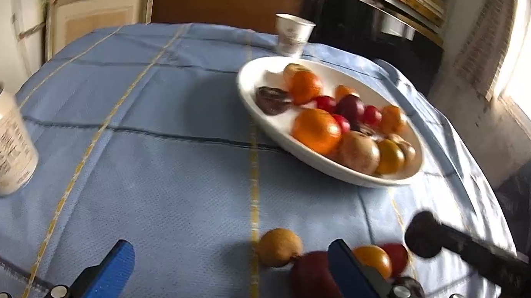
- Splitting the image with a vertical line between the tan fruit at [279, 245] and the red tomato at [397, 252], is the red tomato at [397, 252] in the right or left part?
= right
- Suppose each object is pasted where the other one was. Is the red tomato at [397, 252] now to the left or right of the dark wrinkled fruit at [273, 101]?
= left
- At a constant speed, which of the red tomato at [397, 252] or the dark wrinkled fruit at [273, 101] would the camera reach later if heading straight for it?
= the dark wrinkled fruit
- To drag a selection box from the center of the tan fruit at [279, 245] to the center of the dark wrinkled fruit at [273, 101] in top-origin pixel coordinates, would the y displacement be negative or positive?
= negative
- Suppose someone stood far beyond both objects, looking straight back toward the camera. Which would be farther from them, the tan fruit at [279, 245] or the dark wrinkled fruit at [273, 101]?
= the tan fruit
